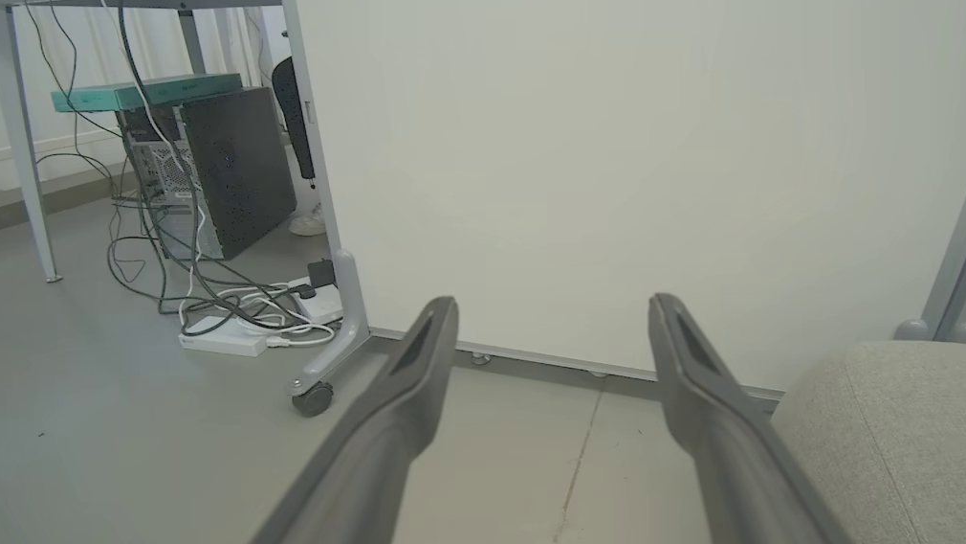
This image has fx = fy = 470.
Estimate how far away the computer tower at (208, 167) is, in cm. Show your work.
Physical size: about 46.3 cm
Edge pixels: (193, 100), (230, 257)
Size in the image = sqrt((230 - 193)^2 + (257 - 100)^2) = 161 px
Depth = focal length * physical size / size in the image = 470 * 46.3 / 161 = 135.2 cm
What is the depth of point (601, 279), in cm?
77.1
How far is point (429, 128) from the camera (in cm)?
73.2
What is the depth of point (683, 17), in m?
0.588
